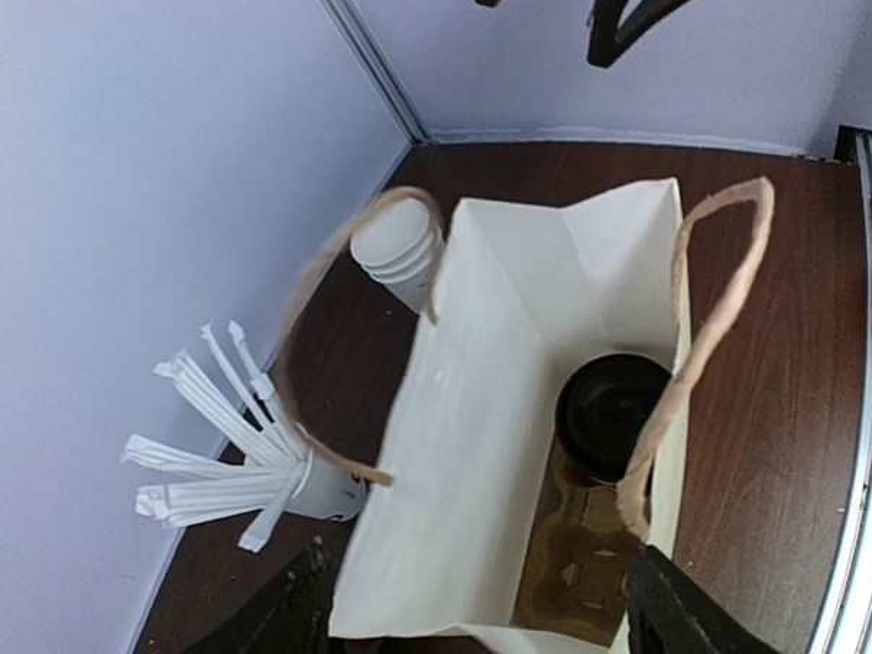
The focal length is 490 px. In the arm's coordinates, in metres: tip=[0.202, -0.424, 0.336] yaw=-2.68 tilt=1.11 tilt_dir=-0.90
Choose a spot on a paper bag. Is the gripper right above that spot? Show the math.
Paper bag: at (544, 291)
Spot straight below the gripper: (630, 613)
Error right in the image ≈ -0.008 m
Error up in the image ≈ 0.169 m
Image right, in the arm's axes = (cos(yaw), sin(yaw)) = (cos(-2.68), sin(-2.68)) = (-0.895, -0.445)
Image up, in the arm's axes = (-sin(yaw), cos(yaw)) = (0.445, -0.895)
Move = error right × image right + error up × image up = -0.008 × (-0.895, -0.445) + 0.169 × (0.445, -0.895) = (0.082, -0.148) m
Target = tip + move = (0.202, -0.424) + (0.082, -0.148) = (0.284, -0.572) m
Distance to move = √(0.082² + (-0.148)²) = 0.169 m
Lined up (within 0.02 m)? 0.169 ≥ 0.02, so no
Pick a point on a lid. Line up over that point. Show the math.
Lid: at (402, 223)
Spot straight below the gripper: (630, 613)
Error right in the image ≈ -0.155 m
Error up in the image ≈ 0.352 m
Image right, in the arm's axes = (cos(yaw), sin(yaw)) = (cos(-2.68), sin(-2.68)) = (-0.895, -0.445)
Image up, in the arm's axes = (-sin(yaw), cos(yaw)) = (0.445, -0.895)
Move = error right × image right + error up × image up = -0.155 × (-0.895, -0.445) + 0.352 × (0.445, -0.895) = (0.295, -0.246) m
Target = tip + move = (0.202, -0.424) + (0.295, -0.246) = (0.497, -0.670) m
Distance to move = √(0.295² + (-0.246)²) = 0.384 m
Lined up before the move (within 0.02 m)? 0.384 ≥ 0.02, so no
